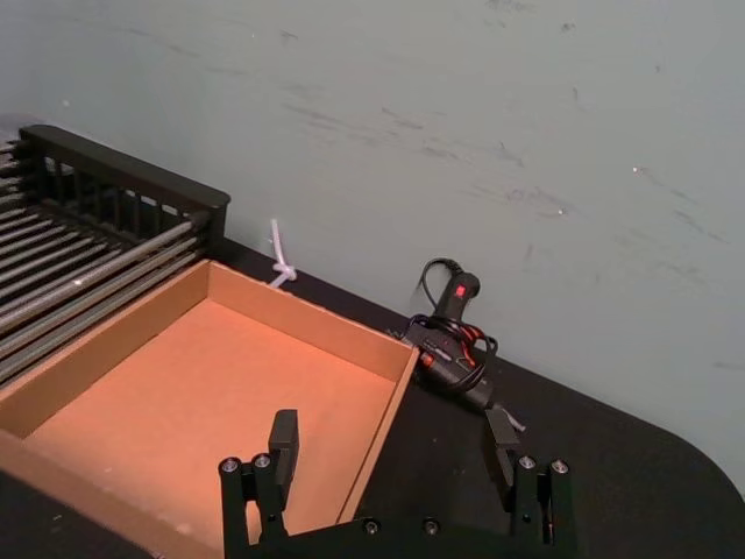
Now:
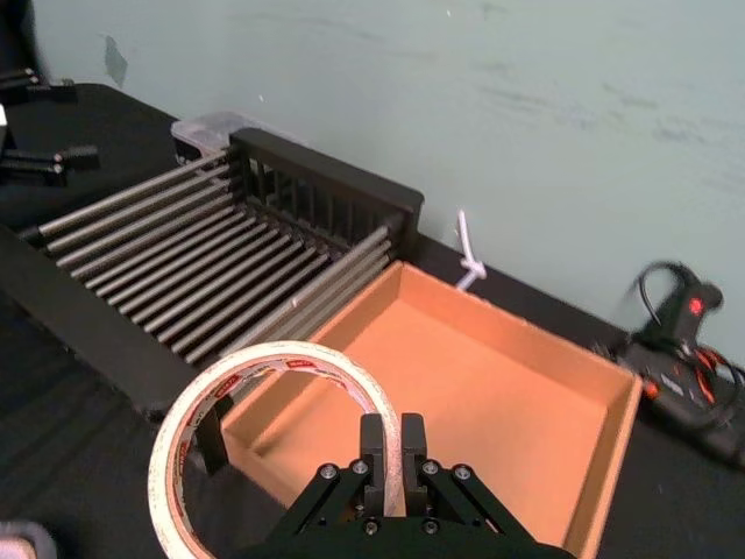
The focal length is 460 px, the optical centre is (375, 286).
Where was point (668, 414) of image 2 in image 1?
[441, 379]
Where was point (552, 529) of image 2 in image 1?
[340, 483]
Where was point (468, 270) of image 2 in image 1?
[280, 273]
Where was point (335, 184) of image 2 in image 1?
[140, 183]
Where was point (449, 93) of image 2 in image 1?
[257, 109]
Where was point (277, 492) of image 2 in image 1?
[48, 479]
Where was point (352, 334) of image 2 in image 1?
[153, 330]
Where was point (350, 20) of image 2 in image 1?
[161, 32]
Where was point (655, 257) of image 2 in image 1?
[433, 256]
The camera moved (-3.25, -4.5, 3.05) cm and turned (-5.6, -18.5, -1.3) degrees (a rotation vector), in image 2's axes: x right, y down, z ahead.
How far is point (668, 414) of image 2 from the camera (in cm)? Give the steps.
In image 1: (441, 379)
Lens distortion: small
Corrected for the turn = (441, 379) rotated by (5.6, 18.5, 1.3) degrees = (602, 343)
Parallax in y = 343 - 414 = -71 px
Pixels from centre = 343 - 286 = 57 px
Depth = (focal length × move down - pixels from centre × move ahead) / parallax = (460 × (-4.5) - 57 × 3.05) / (-71) = (-2070 - 173.85) / (-71) = -2243.85 / (-71) = 31.6 cm
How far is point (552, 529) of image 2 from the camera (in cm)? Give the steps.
In image 1: (340, 483)
Lens distortion: small
Corrected for the turn = (340, 483) rotated by (5.6, 18.5, 1.3) degrees = (486, 437)
Parallax in y = 437 - 529 = -92 px
Pixels from centre = 437 - 286 = 151 px
Depth = (focal length × move down - pixels from centre × move ahead) / parallax = (460 × (-4.5) - 151 × 3.05) / (-92) = (-2070 - 460.55) / (-92) = -2530.55 / (-92) = 27.5 cm
